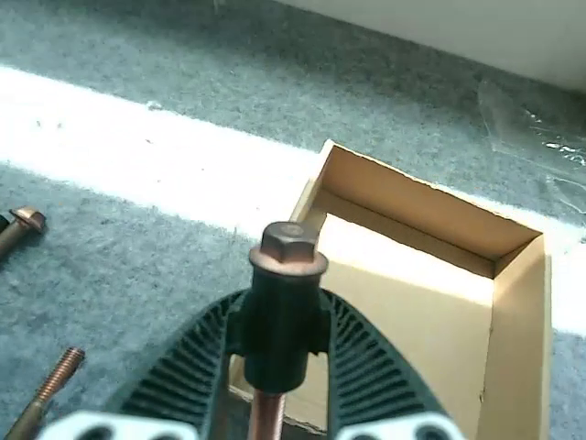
Operator: The bolt at pixel <287, 255> or the point at <534, 34>: which one is nearer the camera? Reply in plain English.
Robot: Of the bolt at pixel <287, 255> and the point at <534, 34>, the shallower in depth is the bolt at pixel <287, 255>.
Operator: How far is the black sleeve at pixel <280, 337> from where the picture was taken? (in mm) Reply in plain English.
Robot: Looking through the camera, the black sleeve at pixel <280, 337> is about 108 mm away.
Operator: At what distance from the camera does the cardboard box at pixel <425, 206> appear? (in mm) Reply in plain English.
Robot: From where the picture was taken, the cardboard box at pixel <425, 206> is about 275 mm away.
Operator: distance from the black sleeve at pixel <280, 337> to the point at <568, 306>? (in mm) Reply in plain English.
Robot: A string stretched from the black sleeve at pixel <280, 337> to the point at <568, 306> would measure 271 mm.
Operator: Give me the depth of the point at <568, 306>. (in mm) Reply in plain English.
Robot: Seen from the camera, the point at <568, 306> lies at a depth of 295 mm.
Operator: Work out how far the point at <340, 291> is from the camera's viewpoint. (in mm) Reply in plain English.
Robot: The point at <340, 291> is at a depth of 262 mm.
Operator: Q: distance between the bolt at pixel <287, 255> and the cardboard box at pixel <425, 206>? (in mm) Reply in plain English.
Robot: The 3D distance between the bolt at pixel <287, 255> and the cardboard box at pixel <425, 206> comes to 192 mm.
